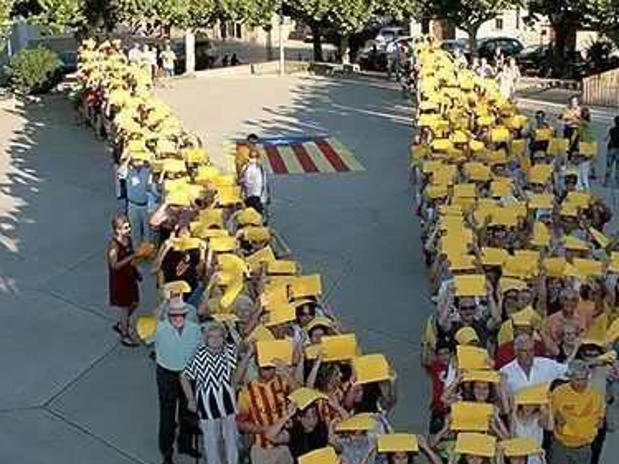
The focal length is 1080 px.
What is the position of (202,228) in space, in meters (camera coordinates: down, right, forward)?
(-0.03, -1.02, 10.44)

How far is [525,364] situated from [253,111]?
21885 mm

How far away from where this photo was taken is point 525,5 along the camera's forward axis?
34.4 m

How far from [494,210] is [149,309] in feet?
14.4

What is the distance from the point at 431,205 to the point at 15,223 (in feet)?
24.5

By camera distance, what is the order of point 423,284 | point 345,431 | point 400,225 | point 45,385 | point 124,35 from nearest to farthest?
point 345,431
point 45,385
point 423,284
point 400,225
point 124,35

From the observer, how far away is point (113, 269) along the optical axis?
10797mm

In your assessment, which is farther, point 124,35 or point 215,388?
point 124,35

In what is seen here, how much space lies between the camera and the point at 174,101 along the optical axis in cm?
3030

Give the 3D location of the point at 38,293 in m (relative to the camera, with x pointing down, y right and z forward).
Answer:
(0.74, -3.26, 13.30)

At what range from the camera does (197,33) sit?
1752 inches

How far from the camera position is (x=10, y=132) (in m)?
25.6

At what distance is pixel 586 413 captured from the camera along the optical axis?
7.02m

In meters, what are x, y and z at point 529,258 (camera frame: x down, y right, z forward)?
(0.22, 1.85, 9.00)

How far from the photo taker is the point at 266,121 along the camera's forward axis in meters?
26.9

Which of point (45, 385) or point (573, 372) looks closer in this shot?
point (573, 372)

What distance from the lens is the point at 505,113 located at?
16.7m

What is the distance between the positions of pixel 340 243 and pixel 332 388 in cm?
811

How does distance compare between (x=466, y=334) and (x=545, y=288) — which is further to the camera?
(x=545, y=288)

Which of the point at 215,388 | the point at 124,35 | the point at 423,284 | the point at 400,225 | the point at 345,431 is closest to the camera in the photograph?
the point at 345,431

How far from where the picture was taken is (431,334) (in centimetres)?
869

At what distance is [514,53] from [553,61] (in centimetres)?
469

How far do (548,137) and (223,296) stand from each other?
330 inches
